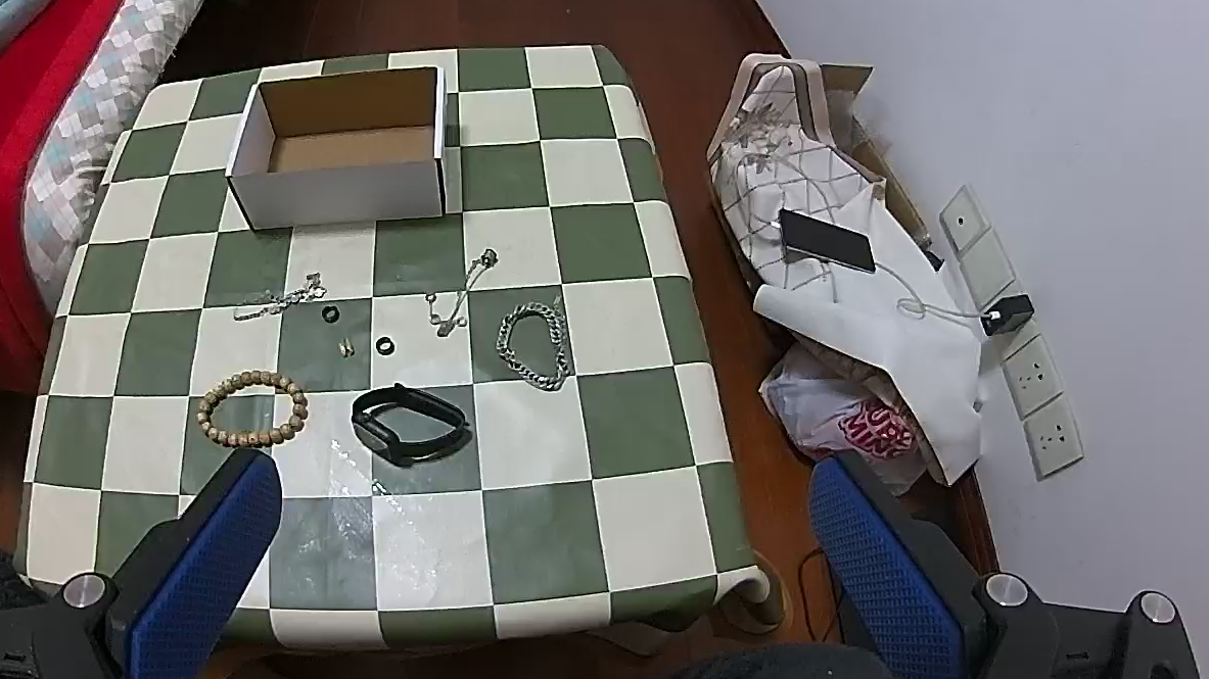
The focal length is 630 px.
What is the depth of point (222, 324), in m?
0.474
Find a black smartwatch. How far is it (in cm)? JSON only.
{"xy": [387, 444], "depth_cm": 40.6}
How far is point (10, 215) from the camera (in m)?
0.493
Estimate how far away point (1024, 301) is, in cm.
67.4
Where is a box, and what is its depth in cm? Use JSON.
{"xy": [325, 149], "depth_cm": 58.3}
